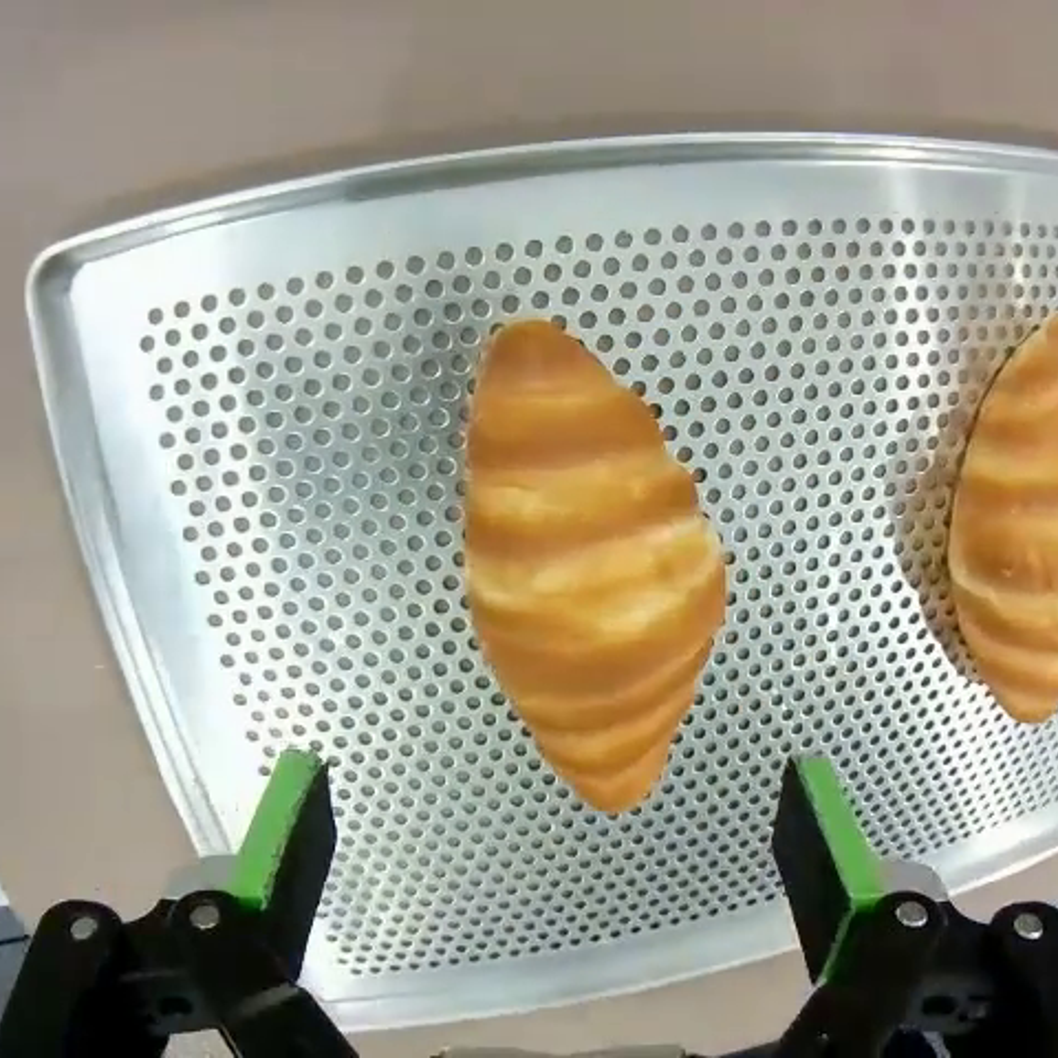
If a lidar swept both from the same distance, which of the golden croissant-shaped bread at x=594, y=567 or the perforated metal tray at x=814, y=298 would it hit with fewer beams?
The golden croissant-shaped bread
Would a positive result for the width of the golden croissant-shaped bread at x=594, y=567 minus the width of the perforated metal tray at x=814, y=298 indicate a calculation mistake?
Yes
